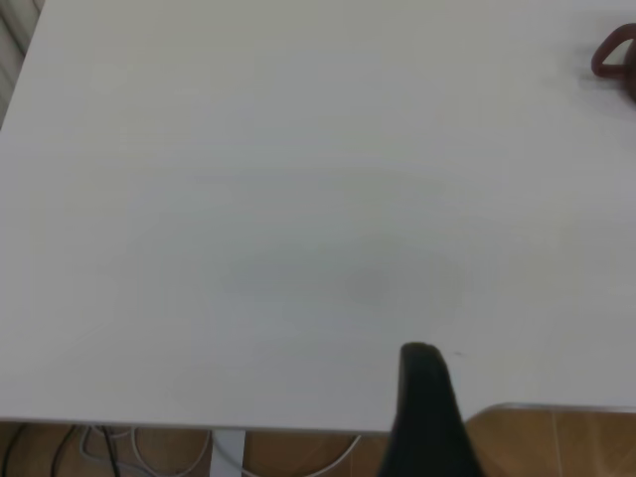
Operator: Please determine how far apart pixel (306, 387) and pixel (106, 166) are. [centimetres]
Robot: 26.1 centimetres.
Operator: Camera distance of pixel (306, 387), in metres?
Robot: 0.447 metres.
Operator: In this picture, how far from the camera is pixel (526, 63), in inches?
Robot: 23.0 inches.
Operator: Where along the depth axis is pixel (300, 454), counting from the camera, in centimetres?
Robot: 110.6 centimetres.
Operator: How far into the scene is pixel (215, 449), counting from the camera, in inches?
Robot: 43.4 inches.
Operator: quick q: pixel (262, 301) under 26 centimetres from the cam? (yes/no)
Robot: No.
